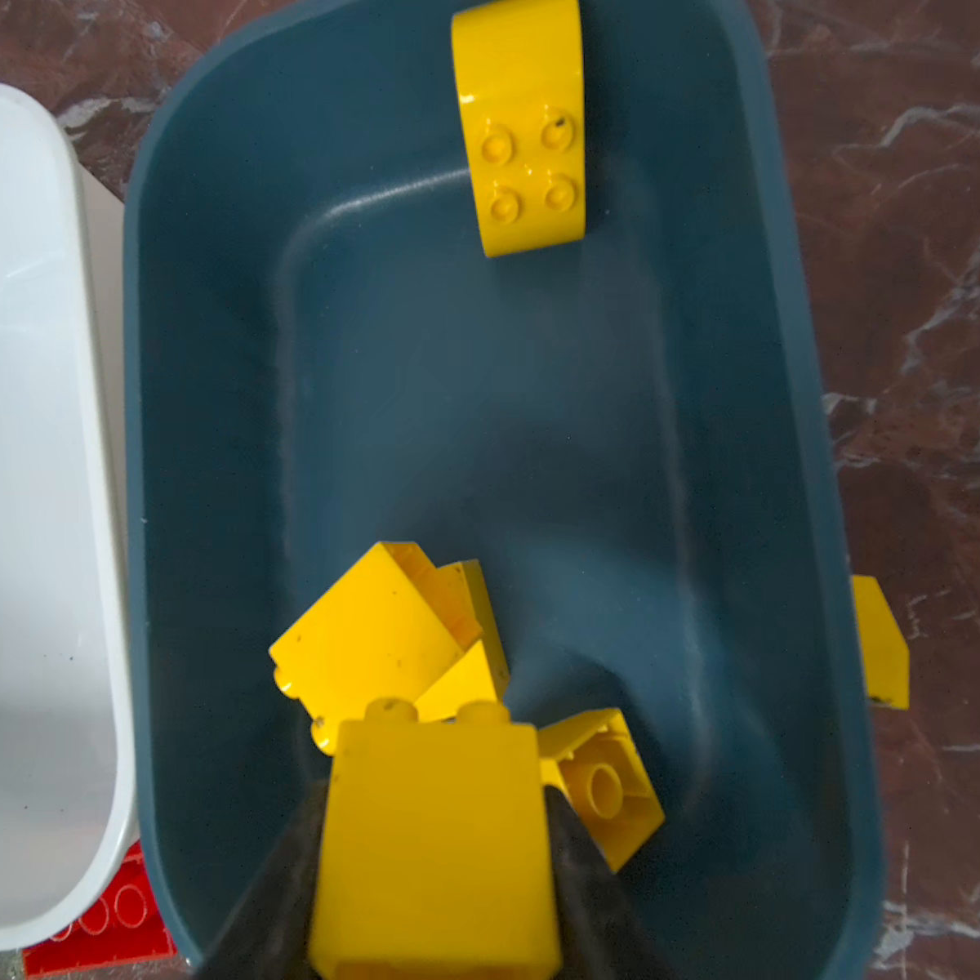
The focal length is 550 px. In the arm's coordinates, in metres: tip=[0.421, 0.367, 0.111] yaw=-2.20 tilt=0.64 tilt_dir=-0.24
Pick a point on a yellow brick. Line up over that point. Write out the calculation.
Yellow brick: at (432, 848)
Where the gripper would land: (420, 809)
Error right in the picture ≈ 0.007 m
Error up in the picture ≈ 0.003 m
Picture right, in the arm's axes = (cos(yaw), sin(yaw)) = (cos(-2.20), sin(-2.20)) = (-0.589, -0.808)
Picture up, in the arm's axes = (-sin(yaw), cos(yaw)) = (0.808, -0.589)
Move = error right × picture right + error up × picture up = 0.007 × (-0.589, -0.808) + 0.003 × (0.808, -0.589) = (-0.002, -0.007) m
Target = tip + move = (0.421, 0.367) + (-0.002, -0.007) = (0.419, 0.360) m
Distance to move = √((-0.002)² + (-0.007)²) = 0.007 m
Lined up to begin with (within 0.02 m)? 0.007 < 0.02, so yes
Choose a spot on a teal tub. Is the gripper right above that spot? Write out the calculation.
Teal tub: at (511, 425)
Where the gripper would land: (420, 809)
Error right in the picture ≈ 0.007 m
Error up in the picture ≈ 0.083 m
Picture right, in the arm's axes = (cos(yaw), sin(yaw)) = (cos(-2.20), sin(-2.20)) = (-0.589, -0.808)
Picture up, in the arm's axes = (-sin(yaw), cos(yaw)) = (0.808, -0.589)
Move = error right × picture right + error up × picture up = 0.007 × (-0.589, -0.808) + 0.083 × (0.808, -0.589) = (0.063, -0.055) m
Target = tip + move = (0.421, 0.367) + (0.063, -0.055) = (0.484, 0.312) m
Distance to move = √(0.063² + (-0.055)²) = 0.084 m
Lined up (within 0.02 m)? 0.084 ≥ 0.02, so no
